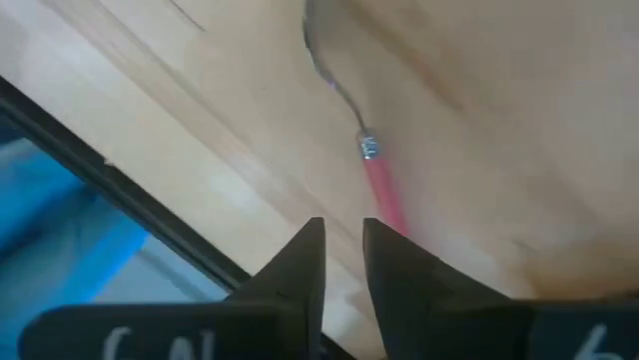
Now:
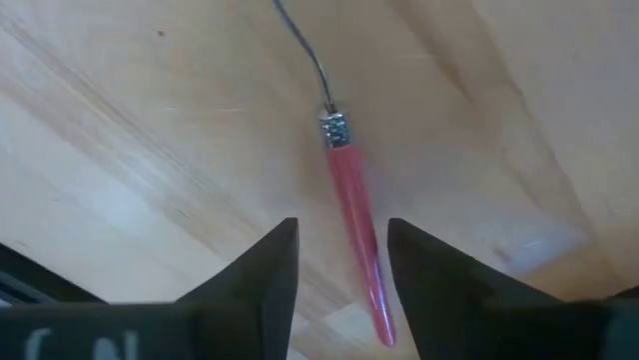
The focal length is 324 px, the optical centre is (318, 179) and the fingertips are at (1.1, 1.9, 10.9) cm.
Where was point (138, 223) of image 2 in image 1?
[249, 205]
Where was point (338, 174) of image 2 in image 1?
[374, 176]
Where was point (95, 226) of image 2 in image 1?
[224, 205]
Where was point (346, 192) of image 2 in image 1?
[381, 188]
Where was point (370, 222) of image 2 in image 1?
[402, 209]
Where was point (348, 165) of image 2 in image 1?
[379, 170]
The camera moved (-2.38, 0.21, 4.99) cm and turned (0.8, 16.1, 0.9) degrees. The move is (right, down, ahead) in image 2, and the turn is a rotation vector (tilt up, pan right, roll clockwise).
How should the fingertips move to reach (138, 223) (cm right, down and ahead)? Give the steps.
In image 1: (249, 205)
Lens distortion: small
With the camera's turn undone = (249, 205) rotated by (-0.8, -16.1, -0.9) degrees = (145, 215)
Parallax in y = 215 - 223 = -8 px, too small to triangulate
Depth ≈ 12.1 cm
Right of the camera = (x - centre x) · depth / focal length = (138 - 318) · 12.1 / 324 = -6.7 cm
Down from the camera = (y - centre y) · depth / focal length = (223 - 179) · 12.1 / 324 = 1.6 cm
From the fingertips = (right, down, depth) - fingertips = (-6.7, 1.6, 12.1) - (1.1, 1.9, 10.9) = (-7.8, -0.3, 1.2) cm
Between the fingers? no
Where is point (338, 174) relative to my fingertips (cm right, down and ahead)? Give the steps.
In image 1: (374, 176)
Lens distortion: small
With the camera's turn undone = (374, 176) rotated by (-0.8, -16.1, -0.9) degrees = (282, 180)
Parallax in x = 282 - 338 = -56 px
Pixels from centre = 282 - 318 = -36 px
Depth = (focal length · move right - pixels from centre · move ahead) / parallax = (324 · (-2.38) - (-36) · 4.99) / (-56) = (-771.12 - (-179.64)) / (-56) = -591.48 / (-56) = 10.6 cm
Right of the camera = (x - centre x) · depth / focal length = (338 - 318) · 10.6 / 324 = 0.7 cm
Down from the camera = (y - centre y) · depth / focal length = (174 - 179) · 10.6 / 324 = -0.2 cm
From the fingertips = (right, down, depth) - fingertips = (0.7, -0.2, 10.6) - (1.1, 1.9, 10.9) = (-0.4, -2.1, -0.3) cm
Between the fingers? no
